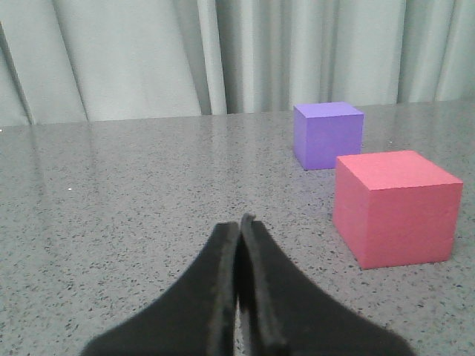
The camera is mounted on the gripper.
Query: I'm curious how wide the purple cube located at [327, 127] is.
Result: I'd estimate 7.5 cm.
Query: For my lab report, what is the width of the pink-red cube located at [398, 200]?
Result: My estimate is 8.5 cm.
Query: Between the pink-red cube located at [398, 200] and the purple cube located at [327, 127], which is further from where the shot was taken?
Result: My answer is the purple cube.
